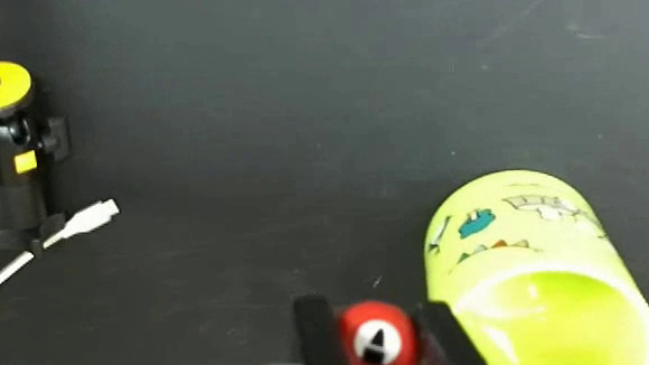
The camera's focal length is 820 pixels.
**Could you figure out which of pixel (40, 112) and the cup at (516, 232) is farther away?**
pixel (40, 112)

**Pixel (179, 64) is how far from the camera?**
40.1 cm

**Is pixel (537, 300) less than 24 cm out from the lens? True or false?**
false

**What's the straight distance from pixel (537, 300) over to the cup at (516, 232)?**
7.2 cm

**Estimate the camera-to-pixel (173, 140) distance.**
41.6 cm

